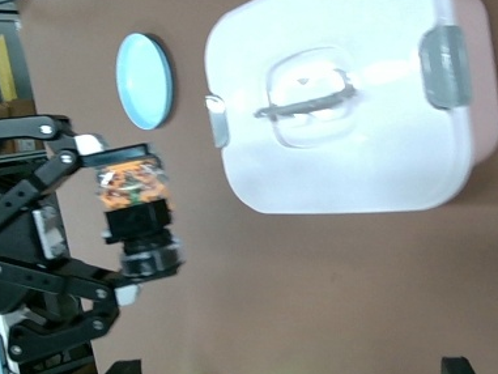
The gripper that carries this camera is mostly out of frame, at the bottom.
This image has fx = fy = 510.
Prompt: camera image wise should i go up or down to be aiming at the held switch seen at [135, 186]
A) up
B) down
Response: A) up

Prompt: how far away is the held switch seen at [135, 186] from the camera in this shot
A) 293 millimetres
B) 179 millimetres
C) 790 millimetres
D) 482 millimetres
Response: A) 293 millimetres

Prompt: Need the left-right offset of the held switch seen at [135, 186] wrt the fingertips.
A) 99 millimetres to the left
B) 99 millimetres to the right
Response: A) 99 millimetres to the left

